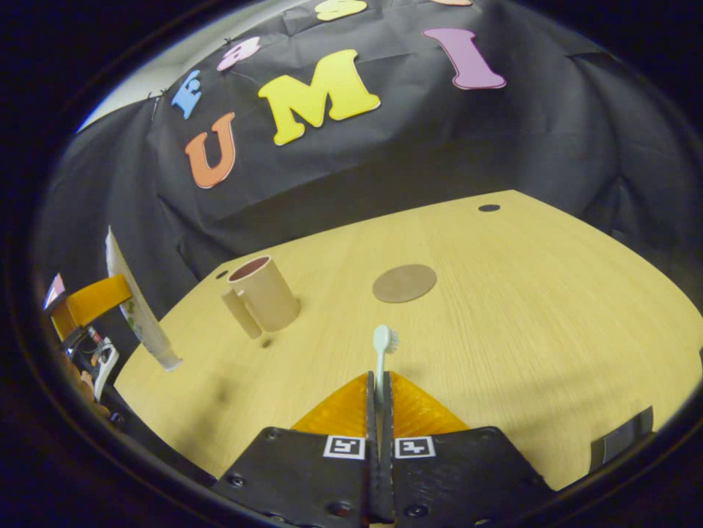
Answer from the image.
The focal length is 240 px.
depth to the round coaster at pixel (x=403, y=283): 32.9 cm
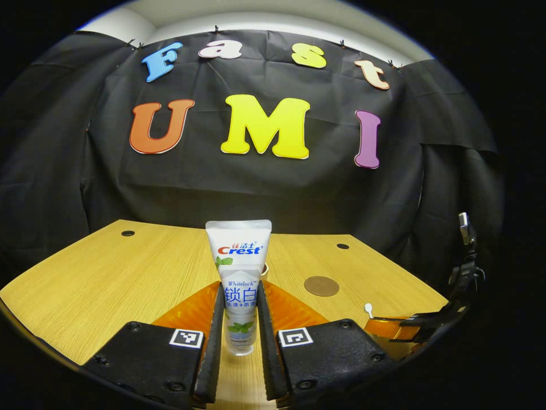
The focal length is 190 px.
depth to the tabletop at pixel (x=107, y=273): 25.1 cm
